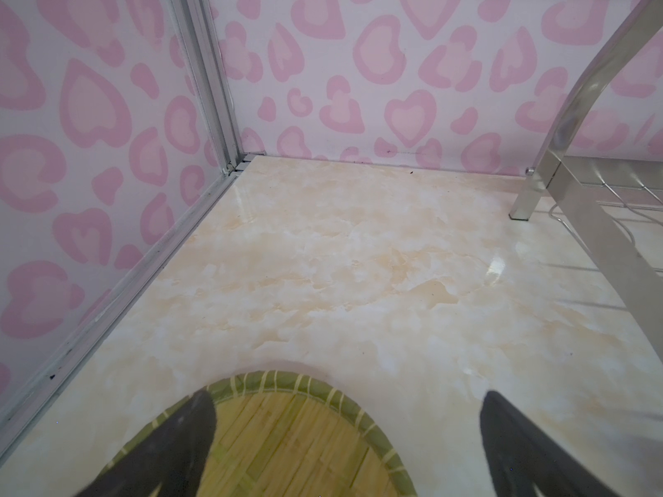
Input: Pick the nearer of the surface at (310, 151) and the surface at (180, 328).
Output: the surface at (180, 328)
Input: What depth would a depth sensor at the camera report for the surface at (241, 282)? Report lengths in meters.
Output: 0.270 meters
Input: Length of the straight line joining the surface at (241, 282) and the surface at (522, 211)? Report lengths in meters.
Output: 0.316 meters
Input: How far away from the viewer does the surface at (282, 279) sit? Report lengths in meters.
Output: 0.271 meters
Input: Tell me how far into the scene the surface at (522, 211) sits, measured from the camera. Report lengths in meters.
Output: 0.309 meters
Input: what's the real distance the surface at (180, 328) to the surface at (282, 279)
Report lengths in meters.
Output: 0.091 meters
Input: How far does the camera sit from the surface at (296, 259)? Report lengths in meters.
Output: 0.288 meters
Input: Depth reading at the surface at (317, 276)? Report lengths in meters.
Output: 0.272 meters
